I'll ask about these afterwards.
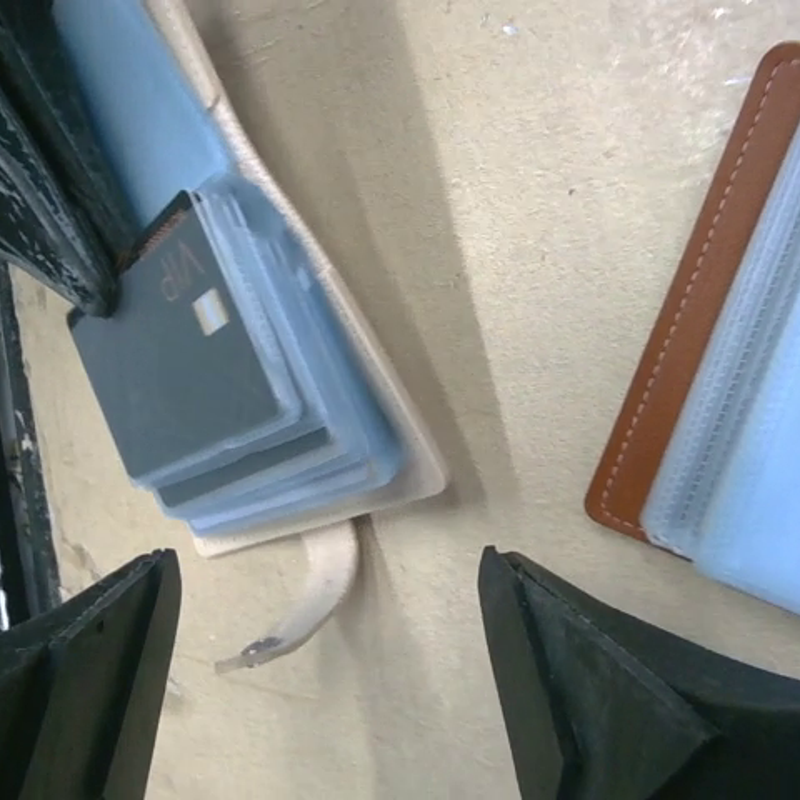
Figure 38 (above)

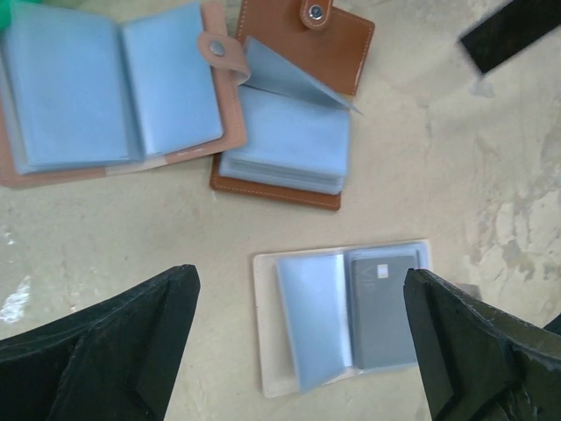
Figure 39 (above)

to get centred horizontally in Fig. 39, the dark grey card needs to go left.
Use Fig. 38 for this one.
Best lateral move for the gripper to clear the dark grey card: right.
